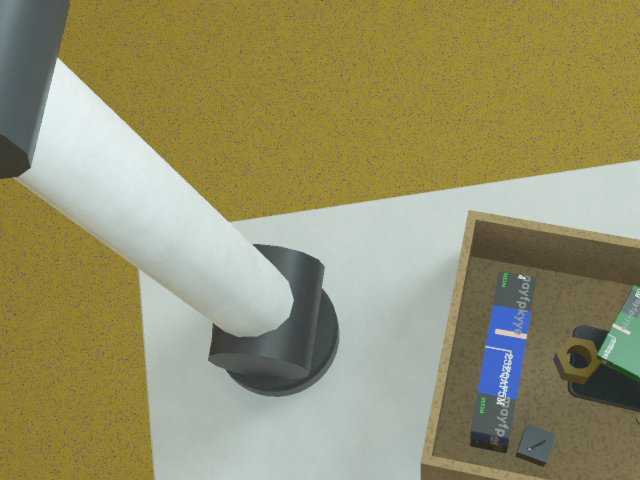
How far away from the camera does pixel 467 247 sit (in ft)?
3.687

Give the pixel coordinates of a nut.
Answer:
(581,349)

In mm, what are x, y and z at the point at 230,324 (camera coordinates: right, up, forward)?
(-84, -79, 1049)

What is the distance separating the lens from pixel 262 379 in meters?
1.184

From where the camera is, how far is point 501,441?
1106 mm

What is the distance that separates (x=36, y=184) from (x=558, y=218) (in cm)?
67.8

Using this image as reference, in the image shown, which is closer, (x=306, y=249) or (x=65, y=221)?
(x=306, y=249)

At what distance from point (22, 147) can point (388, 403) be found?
0.646 metres

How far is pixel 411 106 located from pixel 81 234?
668mm

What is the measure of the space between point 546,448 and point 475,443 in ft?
0.234

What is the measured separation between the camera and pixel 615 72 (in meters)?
2.119

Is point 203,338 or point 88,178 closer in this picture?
point 88,178

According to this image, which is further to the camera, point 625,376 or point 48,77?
point 625,376

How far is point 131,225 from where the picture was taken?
82.9 centimetres

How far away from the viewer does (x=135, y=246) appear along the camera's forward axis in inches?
33.81

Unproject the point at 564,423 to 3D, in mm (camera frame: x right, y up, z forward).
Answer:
(256, -192, 1173)

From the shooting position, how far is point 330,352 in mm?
1190

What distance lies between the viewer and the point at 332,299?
4.079ft
